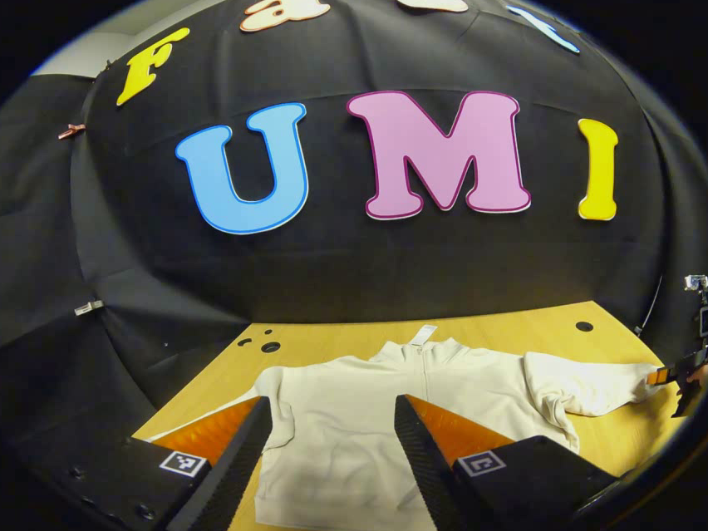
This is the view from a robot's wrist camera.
Operator: Would pixel (x=415, y=253) be more than 100 centimetres from the camera in this shot? Yes or no?
Robot: No
Operator: Depth of pixel (x=391, y=109) from the viewer? Answer in a sentence.
Robot: Pixel (x=391, y=109) lies at roughly 44.4 centimetres from the camera.
Operator: What's the distance to pixel (x=213, y=405) from the camera position? Answer in a sentence.
Robot: The camera's distance to pixel (x=213, y=405) comes out to 42.3 centimetres.
Operator: Need depth of pixel (x=553, y=222) from the camera. Answer in a sentence.
Robot: Along the camera's viewing axis, pixel (x=553, y=222) is 50.4 centimetres out.
Operator: Find the real distance, not the image one, between pixel (x=213, y=405) and pixel (x=391, y=109). Answer in a sentence.
Robot: The distance separating pixel (x=213, y=405) and pixel (x=391, y=109) is roughly 77.4 centimetres.
Operator: Pixel (x=412, y=289) is how far from the camera? Answer in a sentence.
Robot: From the lens, pixel (x=412, y=289) is about 64.0 centimetres away.
